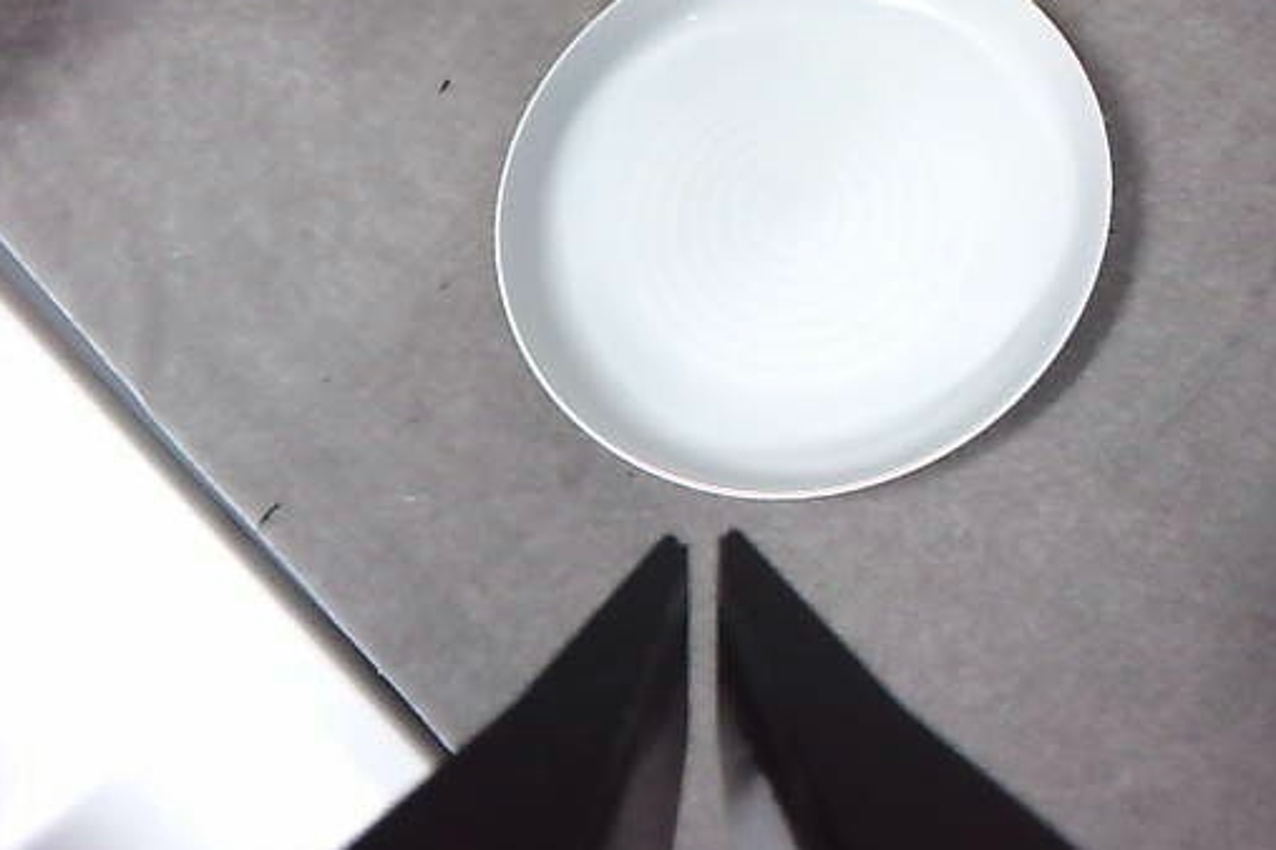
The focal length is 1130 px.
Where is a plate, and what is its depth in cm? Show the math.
Position in the image: (804, 202)
Opposite edges: (497, 213), (1111, 213)
Size in pixels = 1111 − 497 = 614 px
Physical size ≈ 18.7 cm
Distance = focal length × physical size / size in pixels = 1130 × 18.7 / 614 = 34.4 cm
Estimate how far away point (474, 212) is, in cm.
38.8
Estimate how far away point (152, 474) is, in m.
0.386
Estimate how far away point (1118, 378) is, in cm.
31.7
